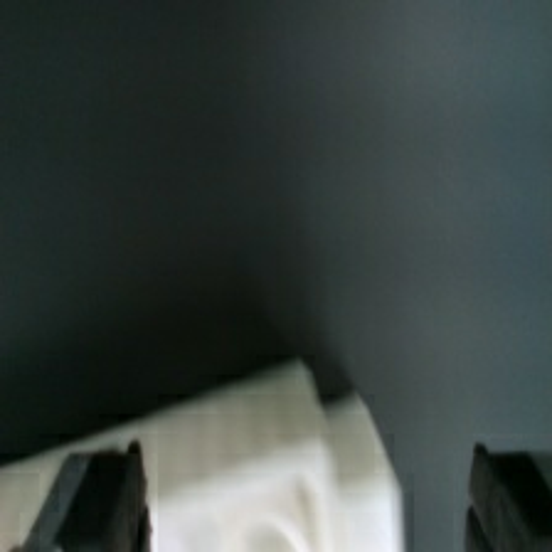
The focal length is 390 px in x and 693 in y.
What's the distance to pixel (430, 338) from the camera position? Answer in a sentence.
I'd say 163 millimetres.
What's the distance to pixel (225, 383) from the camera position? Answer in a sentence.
I'd say 153 millimetres.
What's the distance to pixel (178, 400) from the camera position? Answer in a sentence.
I'd say 152 millimetres.
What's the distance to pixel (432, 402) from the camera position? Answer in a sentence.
I'd say 168 millimetres.
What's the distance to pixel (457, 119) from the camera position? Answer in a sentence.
I'd say 150 millimetres.
